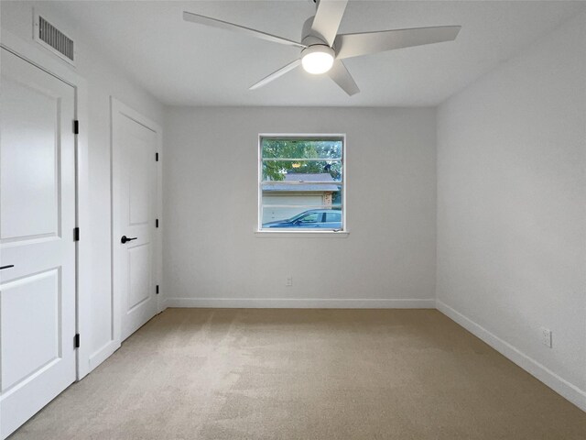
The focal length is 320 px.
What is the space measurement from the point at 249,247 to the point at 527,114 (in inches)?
119

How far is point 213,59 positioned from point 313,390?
2.67 m

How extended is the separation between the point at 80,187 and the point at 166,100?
183 cm

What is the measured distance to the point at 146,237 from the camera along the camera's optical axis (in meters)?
3.50

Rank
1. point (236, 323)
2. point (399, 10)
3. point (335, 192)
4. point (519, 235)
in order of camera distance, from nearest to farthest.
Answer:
point (399, 10) → point (519, 235) → point (236, 323) → point (335, 192)

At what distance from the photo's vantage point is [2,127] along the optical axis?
66.5 inches

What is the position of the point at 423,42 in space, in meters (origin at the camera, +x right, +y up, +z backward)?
(0.69, 0.94, -1.71)

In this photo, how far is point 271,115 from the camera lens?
156 inches

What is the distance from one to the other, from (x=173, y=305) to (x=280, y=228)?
5.37 ft

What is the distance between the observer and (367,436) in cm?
175

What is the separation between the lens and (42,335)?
198cm

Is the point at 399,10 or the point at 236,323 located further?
the point at 236,323

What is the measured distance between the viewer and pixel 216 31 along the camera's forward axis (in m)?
2.27

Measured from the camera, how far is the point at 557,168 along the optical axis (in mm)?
2223

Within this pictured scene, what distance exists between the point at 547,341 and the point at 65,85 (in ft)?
12.4

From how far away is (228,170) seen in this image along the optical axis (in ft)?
13.0

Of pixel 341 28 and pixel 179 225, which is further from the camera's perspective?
pixel 179 225

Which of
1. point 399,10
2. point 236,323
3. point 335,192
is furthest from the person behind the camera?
point 335,192

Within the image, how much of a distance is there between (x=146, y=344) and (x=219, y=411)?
1.32 metres

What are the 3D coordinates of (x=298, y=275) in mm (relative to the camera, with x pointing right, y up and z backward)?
(63, -690, -4000)

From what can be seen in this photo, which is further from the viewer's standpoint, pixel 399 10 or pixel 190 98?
pixel 190 98

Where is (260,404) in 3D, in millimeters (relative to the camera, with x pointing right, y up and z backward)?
(-206, -1168, -2033)

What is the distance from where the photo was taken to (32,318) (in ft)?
6.26
